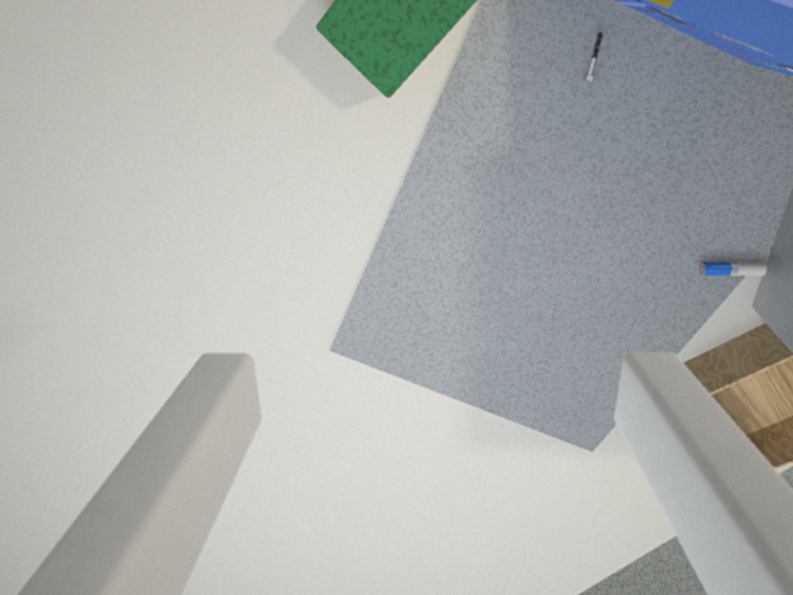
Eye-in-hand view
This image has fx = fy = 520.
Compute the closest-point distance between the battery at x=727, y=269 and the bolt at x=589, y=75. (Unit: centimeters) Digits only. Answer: 16
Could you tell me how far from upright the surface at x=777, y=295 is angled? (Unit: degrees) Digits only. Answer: 0
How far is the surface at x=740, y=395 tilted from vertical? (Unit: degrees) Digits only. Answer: 90
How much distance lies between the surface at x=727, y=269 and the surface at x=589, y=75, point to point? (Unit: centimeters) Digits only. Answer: 18
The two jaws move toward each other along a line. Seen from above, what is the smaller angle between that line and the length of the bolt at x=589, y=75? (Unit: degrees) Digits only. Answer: 82
